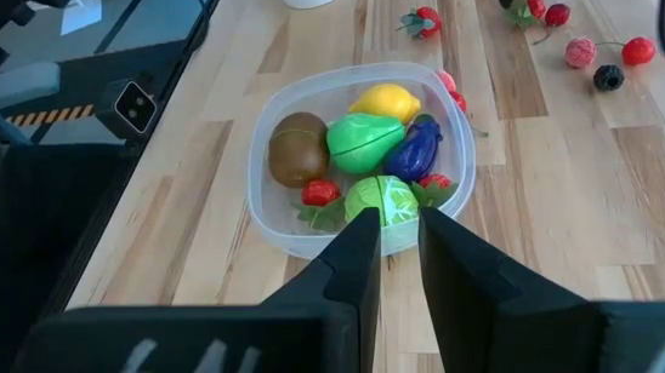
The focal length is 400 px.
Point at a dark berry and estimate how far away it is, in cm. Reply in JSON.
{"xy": [607, 78], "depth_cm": 34.1}
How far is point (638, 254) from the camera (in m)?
0.264
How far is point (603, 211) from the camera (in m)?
0.286
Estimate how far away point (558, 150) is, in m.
0.323
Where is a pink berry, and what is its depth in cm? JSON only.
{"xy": [581, 52], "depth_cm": 36.5}
